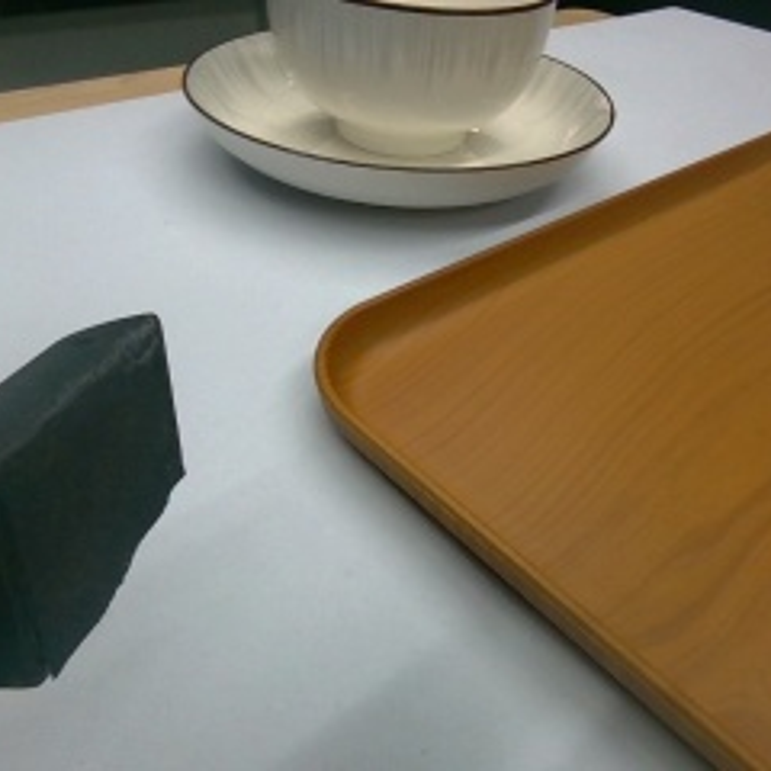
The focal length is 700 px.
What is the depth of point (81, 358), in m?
0.072
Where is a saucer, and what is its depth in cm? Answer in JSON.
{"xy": [265, 120], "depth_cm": 31.4}
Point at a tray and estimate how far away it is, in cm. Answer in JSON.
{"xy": [560, 383], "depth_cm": 19.4}
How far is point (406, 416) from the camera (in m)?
0.179
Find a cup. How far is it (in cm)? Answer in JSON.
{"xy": [412, 69], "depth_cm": 24.2}
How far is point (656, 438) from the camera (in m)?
0.181
